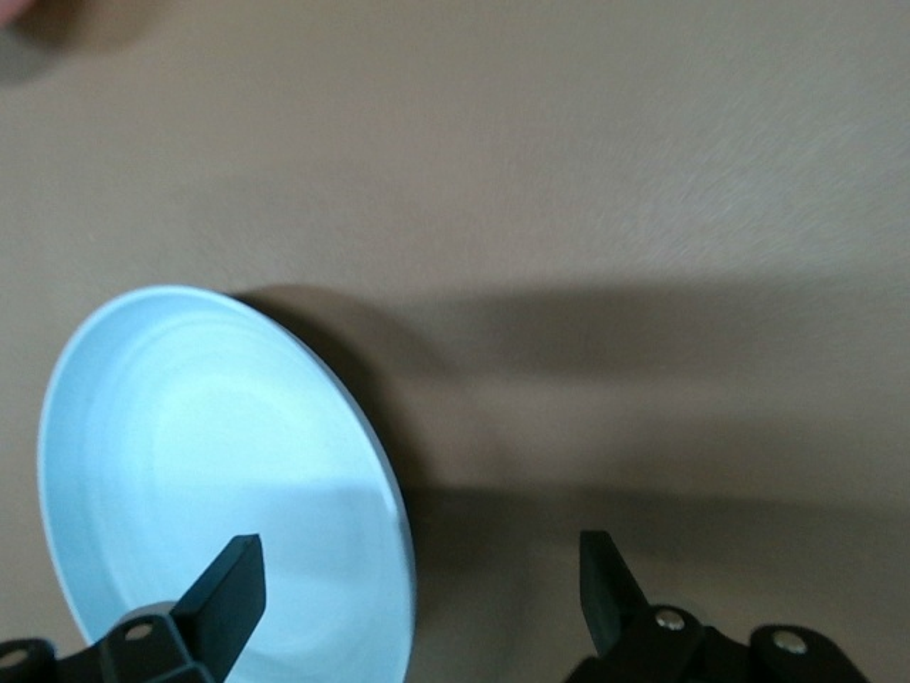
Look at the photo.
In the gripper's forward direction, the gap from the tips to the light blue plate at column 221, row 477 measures 8cm.
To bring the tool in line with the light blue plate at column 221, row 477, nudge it left.
